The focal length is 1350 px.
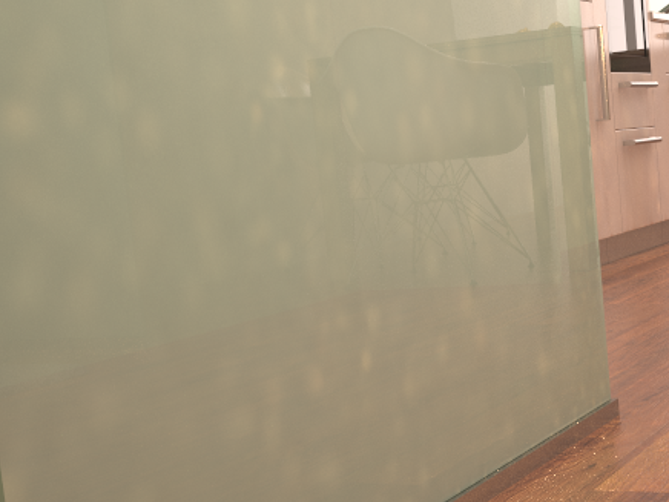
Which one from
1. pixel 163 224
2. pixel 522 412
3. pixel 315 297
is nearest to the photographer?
pixel 163 224

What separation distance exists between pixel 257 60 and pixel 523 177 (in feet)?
2.14

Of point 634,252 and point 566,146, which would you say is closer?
point 566,146

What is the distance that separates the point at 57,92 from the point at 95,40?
2.7 inches

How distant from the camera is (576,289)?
2044 mm

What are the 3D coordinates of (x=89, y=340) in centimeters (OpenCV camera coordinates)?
(-20, 7, 112)

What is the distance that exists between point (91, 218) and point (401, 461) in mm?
567

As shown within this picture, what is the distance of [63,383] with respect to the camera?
42.8 inches

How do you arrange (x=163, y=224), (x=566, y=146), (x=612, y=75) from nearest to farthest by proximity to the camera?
(x=163, y=224) → (x=566, y=146) → (x=612, y=75)

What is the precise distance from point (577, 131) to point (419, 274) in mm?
584

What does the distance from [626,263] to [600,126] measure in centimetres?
48

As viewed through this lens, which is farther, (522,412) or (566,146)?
(566,146)

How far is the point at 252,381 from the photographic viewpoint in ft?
4.28

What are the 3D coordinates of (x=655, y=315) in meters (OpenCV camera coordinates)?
(0.79, 0.16, 3.26)

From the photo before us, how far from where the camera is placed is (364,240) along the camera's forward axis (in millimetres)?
1502

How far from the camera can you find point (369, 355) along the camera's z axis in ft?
4.91

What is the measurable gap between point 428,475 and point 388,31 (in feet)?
1.72

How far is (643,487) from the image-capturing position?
170cm

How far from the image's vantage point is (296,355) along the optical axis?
4.51 feet

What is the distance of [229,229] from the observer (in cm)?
129

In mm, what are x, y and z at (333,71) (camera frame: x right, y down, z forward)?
(0, -191, 1465)

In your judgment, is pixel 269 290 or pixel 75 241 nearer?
pixel 75 241

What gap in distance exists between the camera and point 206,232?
1.26m
